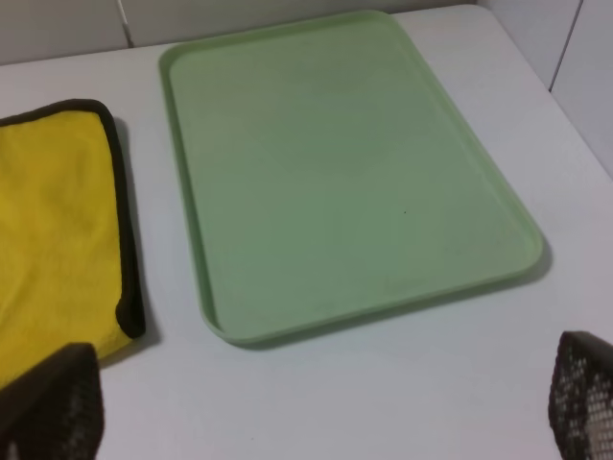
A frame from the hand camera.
Who's closer to the camera, the spot at (4, 371) or the spot at (179, 180)? Reply in plain English. Answer: The spot at (4, 371).
camera to the spot at (345, 360) distance pls
In mm, please. Reply in plain English. Answer: Close to 408 mm.
Find the distance between the spot at (419, 268) and the camera. In mm, please. Reply in plain English. Answer: 454 mm.
What's the camera's distance to the spot at (595, 250)? In mm, please. Reply in plain English. Answer: Somewhere near 463 mm.
checking depth order, the spot at (228, 364) or the spot at (326, 64) nearer the camera? Reply in plain English. Answer: Closer: the spot at (228, 364)
How far do you reckon the spot at (228, 364) is from the spot at (595, 250)? In mm, please. Reply in plain English. Answer: Approximately 296 mm.
Please determine how far apart the spot at (4, 371) and the spot at (345, 360) are. In mm, please. Reply in plain English. Answer: Roughly 234 mm.
